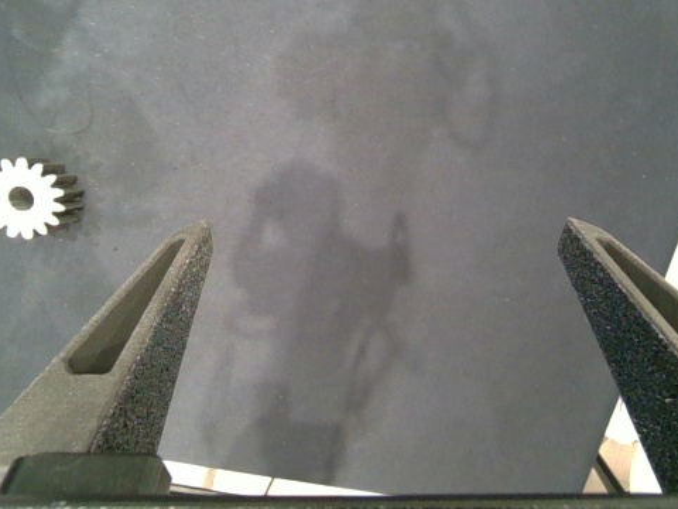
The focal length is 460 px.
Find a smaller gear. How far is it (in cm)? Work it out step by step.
Position in the image: (31, 197)
Edges: (18, 159), (42, 233)
Size in the image = sqrt((42 - 18)^2 + (233 - 159)^2) = 78 px
Actual size: about 4.7 cm
Distance from the camera = focal length * actual size / size in the image = 460 * 4.7 / 78 = 27.7 cm
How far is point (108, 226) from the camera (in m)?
0.32
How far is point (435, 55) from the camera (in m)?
0.32
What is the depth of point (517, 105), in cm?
33.6
